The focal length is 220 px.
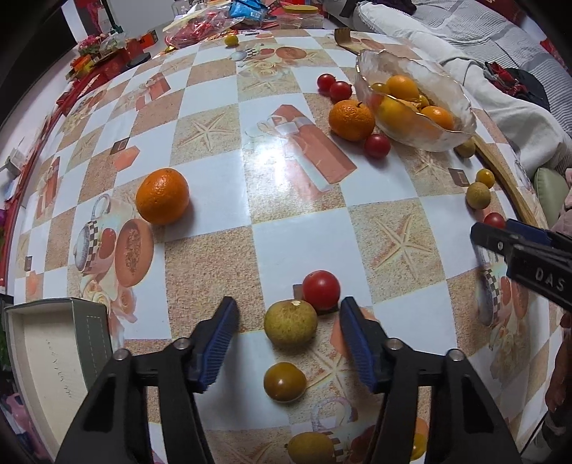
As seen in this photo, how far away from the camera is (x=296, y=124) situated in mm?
165

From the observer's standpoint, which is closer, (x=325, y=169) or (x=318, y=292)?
(x=318, y=292)

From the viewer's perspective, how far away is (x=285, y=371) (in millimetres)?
99

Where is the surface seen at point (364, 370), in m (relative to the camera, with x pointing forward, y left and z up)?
(0.073, -0.030, -0.050)

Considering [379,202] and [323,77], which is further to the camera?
[323,77]

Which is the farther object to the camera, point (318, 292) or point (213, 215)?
point (213, 215)

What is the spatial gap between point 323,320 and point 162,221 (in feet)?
0.39

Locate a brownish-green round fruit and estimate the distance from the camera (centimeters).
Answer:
(290, 321), 10.0 centimeters

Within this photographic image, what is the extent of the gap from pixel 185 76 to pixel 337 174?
24.6cm

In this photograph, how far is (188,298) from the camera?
12.5cm

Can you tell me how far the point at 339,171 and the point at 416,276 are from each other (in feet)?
0.30

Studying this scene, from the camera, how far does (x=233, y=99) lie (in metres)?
0.18

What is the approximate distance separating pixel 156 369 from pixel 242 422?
0.08 meters

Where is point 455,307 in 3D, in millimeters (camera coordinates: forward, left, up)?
(120, -120, -46)

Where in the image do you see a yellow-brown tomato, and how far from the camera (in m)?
(284, 381), 0.095 m

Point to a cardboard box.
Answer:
[50,360]

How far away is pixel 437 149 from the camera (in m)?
0.14

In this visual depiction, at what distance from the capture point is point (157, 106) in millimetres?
185

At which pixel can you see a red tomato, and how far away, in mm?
(320,289), 110 mm

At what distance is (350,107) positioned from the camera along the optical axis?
13.7 centimetres

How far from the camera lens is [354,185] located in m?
0.15
